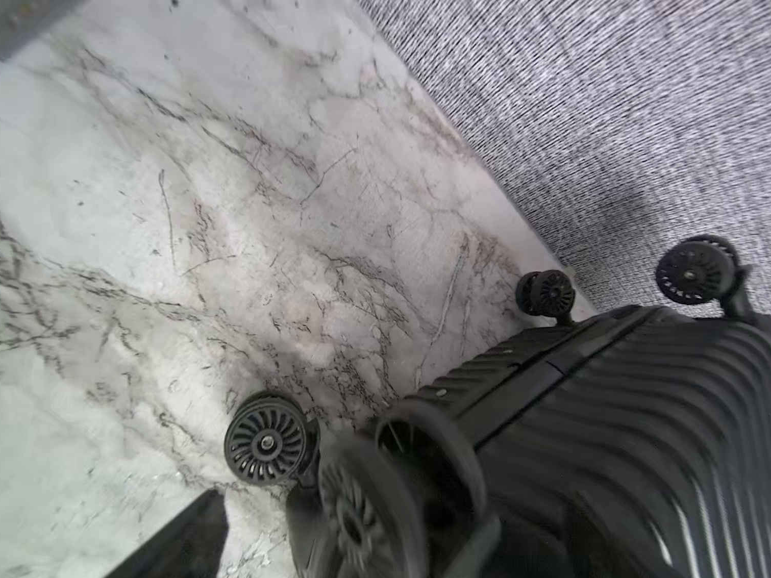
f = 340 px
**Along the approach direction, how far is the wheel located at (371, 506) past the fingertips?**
0.4 inches

